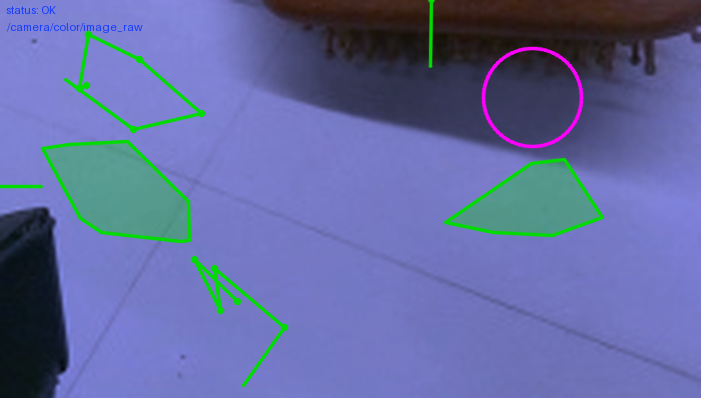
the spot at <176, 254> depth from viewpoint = 20.3 centimetres
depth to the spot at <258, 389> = 18.4 centimetres
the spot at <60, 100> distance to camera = 23.1 centimetres
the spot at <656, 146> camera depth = 20.5 centimetres
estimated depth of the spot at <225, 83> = 22.7 centimetres
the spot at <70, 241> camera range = 20.8 centimetres
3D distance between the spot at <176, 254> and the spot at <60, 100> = 7.1 centimetres
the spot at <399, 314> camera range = 19.0 centimetres
